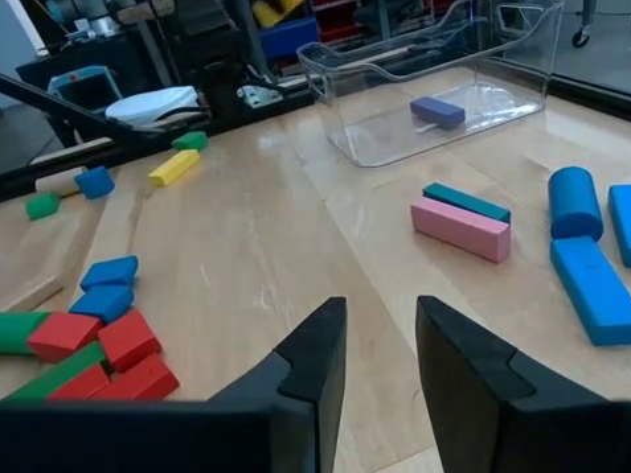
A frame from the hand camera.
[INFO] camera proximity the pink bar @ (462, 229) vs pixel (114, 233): the pink bar @ (462, 229)
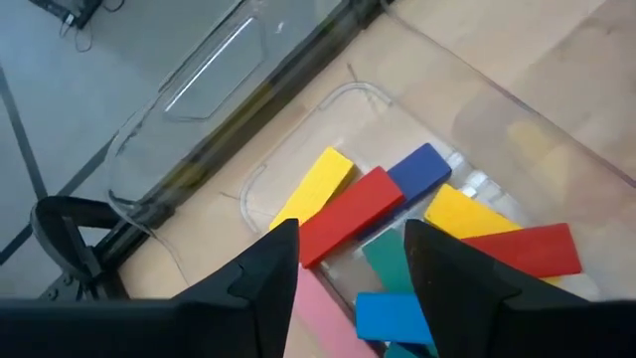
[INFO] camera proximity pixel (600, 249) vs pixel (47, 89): pixel (600, 249)
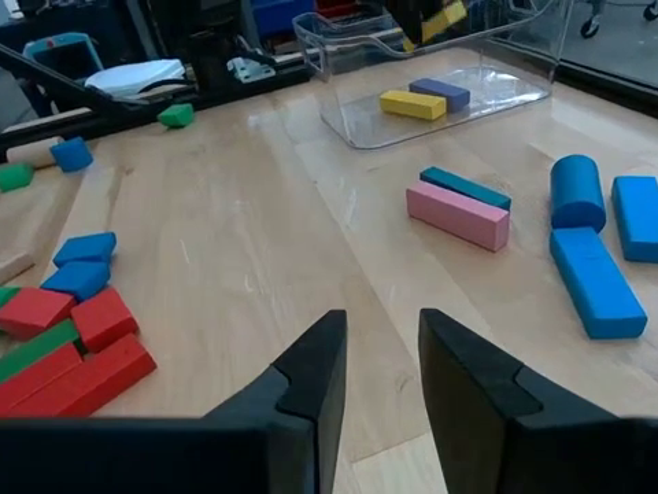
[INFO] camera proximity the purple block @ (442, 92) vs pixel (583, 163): pixel (583, 163)
